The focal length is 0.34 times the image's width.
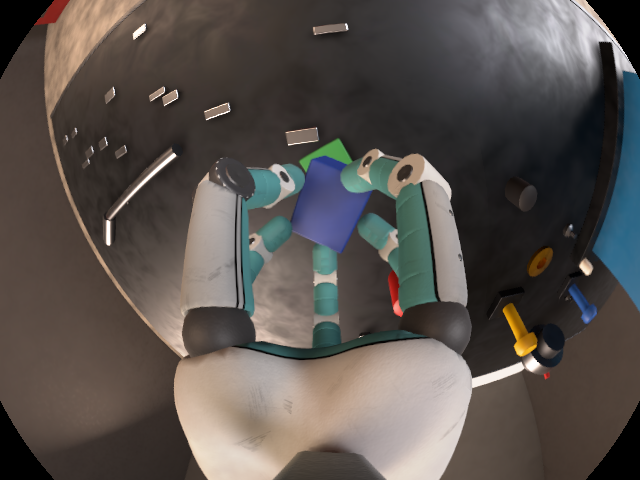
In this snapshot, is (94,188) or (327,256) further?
(94,188)

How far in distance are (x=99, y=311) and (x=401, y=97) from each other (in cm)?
345.5

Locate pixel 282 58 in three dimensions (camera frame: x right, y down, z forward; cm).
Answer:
(-3.8, -18.4, 16.2)

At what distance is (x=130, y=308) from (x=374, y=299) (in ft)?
11.54

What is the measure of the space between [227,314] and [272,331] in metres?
0.43

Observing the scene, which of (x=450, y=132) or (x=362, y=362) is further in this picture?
(x=450, y=132)

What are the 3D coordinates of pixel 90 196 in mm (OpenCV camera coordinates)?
(-513, -97, 278)

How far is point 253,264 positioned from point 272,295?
0.800ft

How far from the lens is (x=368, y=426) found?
2.4 cm

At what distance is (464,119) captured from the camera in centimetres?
17.3

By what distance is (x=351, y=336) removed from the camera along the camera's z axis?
0.40 metres

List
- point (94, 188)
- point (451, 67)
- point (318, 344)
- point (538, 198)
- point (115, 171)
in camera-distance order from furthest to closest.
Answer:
point (94, 188) → point (115, 171) → point (538, 198) → point (451, 67) → point (318, 344)

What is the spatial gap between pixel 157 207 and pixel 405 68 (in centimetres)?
38.7

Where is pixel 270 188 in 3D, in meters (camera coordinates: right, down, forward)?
(-0.020, -0.021, 0.086)

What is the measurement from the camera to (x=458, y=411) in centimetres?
2.4

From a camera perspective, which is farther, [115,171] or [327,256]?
[115,171]

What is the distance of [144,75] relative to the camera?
0.16m

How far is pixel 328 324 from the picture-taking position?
0.445 ft

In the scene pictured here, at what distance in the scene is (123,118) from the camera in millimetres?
193

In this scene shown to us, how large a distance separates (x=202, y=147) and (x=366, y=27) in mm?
230

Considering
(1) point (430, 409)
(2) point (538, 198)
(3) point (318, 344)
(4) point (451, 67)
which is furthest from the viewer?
(2) point (538, 198)

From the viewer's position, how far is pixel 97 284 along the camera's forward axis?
5.500 feet

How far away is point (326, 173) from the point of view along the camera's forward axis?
0.434ft
